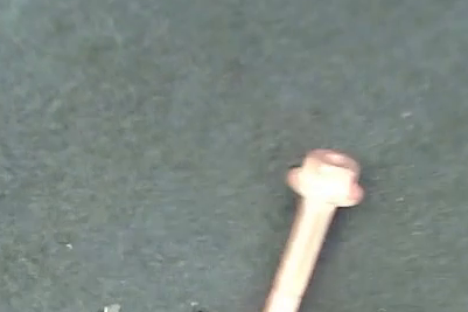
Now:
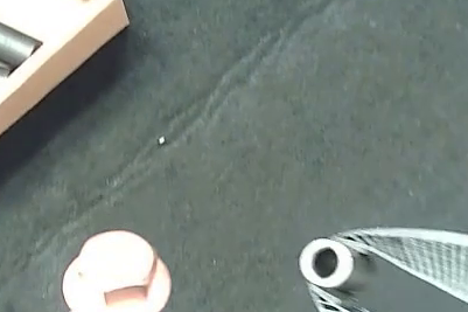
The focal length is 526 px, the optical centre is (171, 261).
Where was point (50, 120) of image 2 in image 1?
out of view
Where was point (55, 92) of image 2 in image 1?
out of view
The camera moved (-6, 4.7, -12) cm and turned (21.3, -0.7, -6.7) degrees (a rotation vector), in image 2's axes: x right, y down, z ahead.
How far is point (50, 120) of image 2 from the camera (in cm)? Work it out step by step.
In image 1: out of view, so can't triangulate
Depth by eye ≈ 28.0 cm
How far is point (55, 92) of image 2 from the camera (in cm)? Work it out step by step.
In image 1: out of view, so can't triangulate
Depth by eye ≈ 27.8 cm
